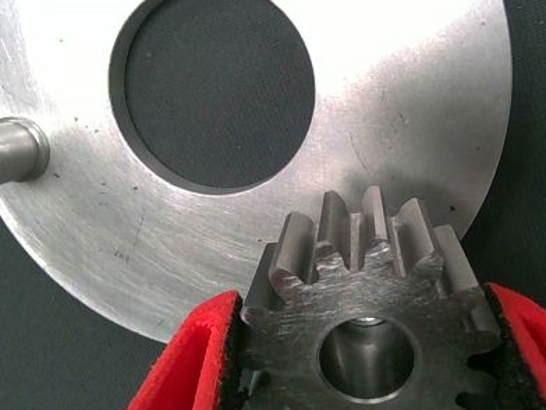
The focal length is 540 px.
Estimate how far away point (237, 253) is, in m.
0.14
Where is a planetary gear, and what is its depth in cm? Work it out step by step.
Position in the image: (371, 353)
Edge pixels: (252, 387), (474, 275)
Size in the image = sqrt((474 - 252)^2 + (387 - 275)^2) = 249 px
Actual size: about 3.9 cm
Distance from the camera = focal length * actual size / size in the image = 540 * 3.9 / 249 = 8.5 cm
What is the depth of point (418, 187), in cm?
12.4
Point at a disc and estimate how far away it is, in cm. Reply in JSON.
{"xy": [410, 45], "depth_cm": 11.8}
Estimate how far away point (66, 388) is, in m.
0.16
